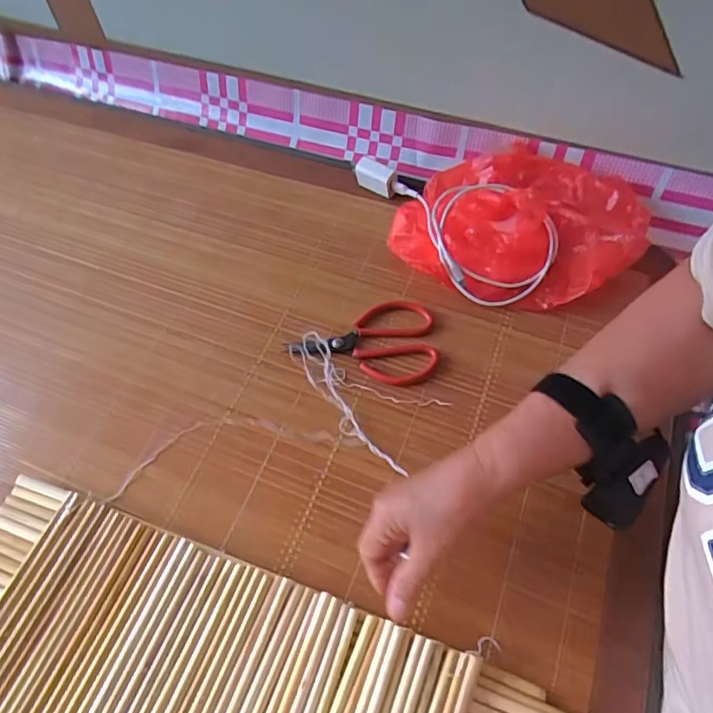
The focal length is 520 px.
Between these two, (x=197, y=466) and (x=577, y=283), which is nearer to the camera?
(x=197, y=466)

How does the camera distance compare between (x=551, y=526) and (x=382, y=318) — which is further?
(x=382, y=318)

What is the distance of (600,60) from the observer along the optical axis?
478mm

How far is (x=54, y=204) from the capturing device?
2.170 ft

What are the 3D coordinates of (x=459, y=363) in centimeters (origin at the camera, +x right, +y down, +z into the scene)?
(10.3, 0.7, 52.6)

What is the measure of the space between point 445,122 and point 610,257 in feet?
0.811

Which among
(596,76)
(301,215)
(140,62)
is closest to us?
(596,76)

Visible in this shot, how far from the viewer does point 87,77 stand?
0.772 meters

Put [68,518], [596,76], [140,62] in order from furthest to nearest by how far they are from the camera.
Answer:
[140,62], [596,76], [68,518]

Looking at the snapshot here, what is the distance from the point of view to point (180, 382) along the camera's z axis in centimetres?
52.9

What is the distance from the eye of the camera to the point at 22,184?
2.234 feet

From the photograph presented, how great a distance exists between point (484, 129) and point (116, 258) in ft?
1.479

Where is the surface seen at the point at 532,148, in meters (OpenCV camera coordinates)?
(0.201, -0.238, 0.597)

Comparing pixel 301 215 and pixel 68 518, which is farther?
pixel 301 215

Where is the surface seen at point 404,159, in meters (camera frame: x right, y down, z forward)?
(0.061, -0.248, 0.659)

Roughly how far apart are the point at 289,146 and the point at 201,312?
0.278 metres

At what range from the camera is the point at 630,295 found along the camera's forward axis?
58.4 centimetres

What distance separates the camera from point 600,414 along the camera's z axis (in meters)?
0.348

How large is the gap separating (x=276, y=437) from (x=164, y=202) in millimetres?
359

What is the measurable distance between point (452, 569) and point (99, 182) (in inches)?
24.90

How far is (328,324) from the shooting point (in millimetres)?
563

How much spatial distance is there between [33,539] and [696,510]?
487 mm

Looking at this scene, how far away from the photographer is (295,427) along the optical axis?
0.498 m
